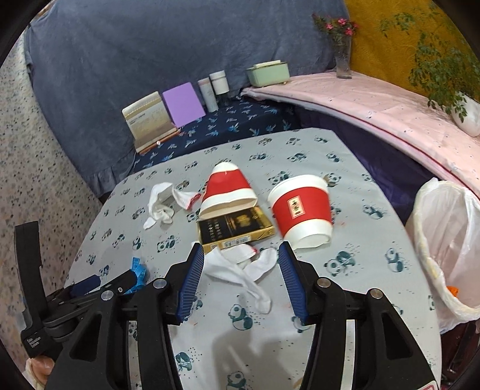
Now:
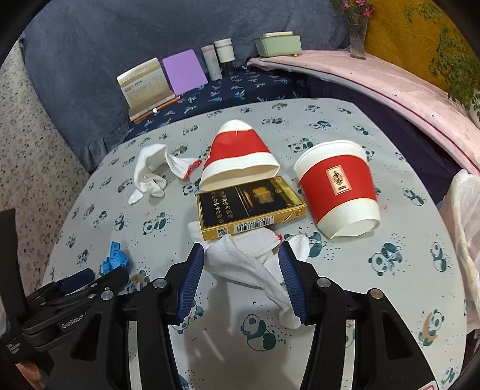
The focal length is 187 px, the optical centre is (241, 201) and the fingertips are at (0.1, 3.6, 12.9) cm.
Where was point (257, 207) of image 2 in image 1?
[238, 229]
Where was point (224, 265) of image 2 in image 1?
[216, 268]
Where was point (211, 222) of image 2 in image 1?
[207, 241]
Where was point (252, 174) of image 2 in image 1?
[237, 205]
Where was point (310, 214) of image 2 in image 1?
[279, 232]
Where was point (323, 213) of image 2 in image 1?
[285, 231]
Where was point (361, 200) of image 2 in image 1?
[312, 220]
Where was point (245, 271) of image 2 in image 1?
[231, 273]
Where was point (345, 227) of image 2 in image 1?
[300, 242]
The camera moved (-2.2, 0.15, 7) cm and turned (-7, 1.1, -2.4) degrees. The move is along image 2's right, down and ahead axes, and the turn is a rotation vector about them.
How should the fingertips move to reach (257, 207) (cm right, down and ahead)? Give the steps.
Match in image 1: (238, 229)
Lens distortion: small
With the camera's turn undone = (238, 229) rotated by (7, -1.1, 2.4) degrees = (234, 206)
Disparity in x = 234 - 257 = -23 px
Pixels from centre = 234 - 241 = -7 px
Depth = (focal length · move right - pixels from centre · move ahead) / disparity = (187 · (-2.2) - (-7) · 7) / (-23) = (-411.4 - (-49)) / (-23) = -362.4 / (-23) = 15.8 cm
Right of the camera = (x - centre x) · depth / focal length = (257 - 241) · 15.8 / 187 = 1.4 cm
Down from the camera = (y - centre y) · depth / focal length = (207 - 201) · 15.8 / 187 = 0.5 cm
Offset = (right, down, depth) - fingertips = (1.4, 0.5, 15.8) - (0.1, 3.6, 12.9) = (1.3, -3.1, 2.9) cm
Is that point where the fingertips would close? no
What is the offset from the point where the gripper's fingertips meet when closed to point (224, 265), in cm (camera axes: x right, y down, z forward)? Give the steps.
Match in image 1: (216, 268)
Lens distortion: too large to triangulate
Depth by eye ≈ 12.3 cm
Right of the camera ≈ -1.1 cm
Down from the camera ≈ 4.4 cm
Offset = (right, down, depth) - fingertips = (-1.1, 4.4, 12.3) - (0.1, 3.6, 12.9) = (-1.2, 0.8, -0.6) cm
Is that point where the fingertips would close? yes
